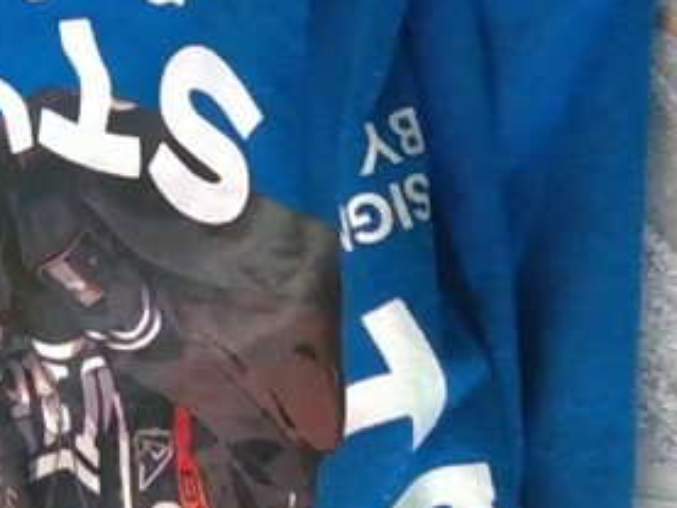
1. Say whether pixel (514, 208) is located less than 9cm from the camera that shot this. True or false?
False.
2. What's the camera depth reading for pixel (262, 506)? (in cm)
17.0cm.
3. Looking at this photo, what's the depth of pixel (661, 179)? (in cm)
15.4cm.
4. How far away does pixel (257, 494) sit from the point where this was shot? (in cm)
17.0cm.
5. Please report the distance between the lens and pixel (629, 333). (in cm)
15.2cm.
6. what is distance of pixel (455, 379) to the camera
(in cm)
15.2cm.
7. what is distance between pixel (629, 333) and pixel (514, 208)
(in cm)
2.7cm.
